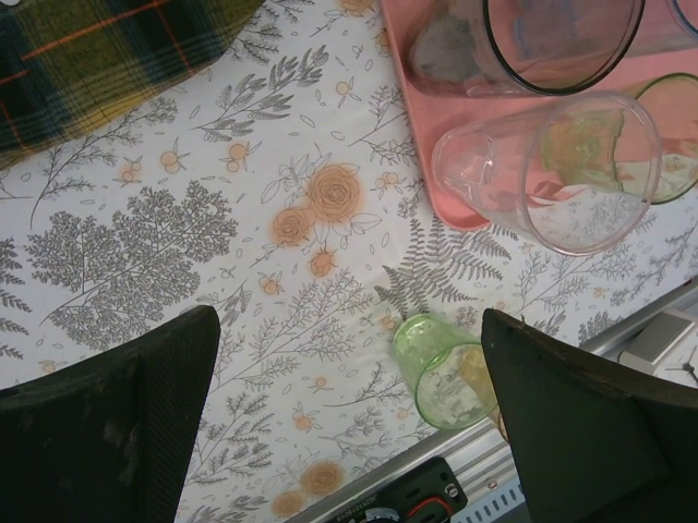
- How far laterally do the gripper fingers have to travel to be aligned with the plaid cloth at x=81, y=60? Answer in inches. Return JSON. Count right as positive.
- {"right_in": -6.2}
- quick check: the tray at x=434, y=114 left or right of the tool tip
Return JSON.
- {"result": "right"}
- Distance from the jaw tips to the tray at x=434, y=114 along the approach axis? Answer in inches. Return JSON.
- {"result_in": 8.6}
- How far forward must the end effector still travel before its fingertips come level with the plaid cloth at x=81, y=60? Answer in inches. Return JSON.
- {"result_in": 6.5}
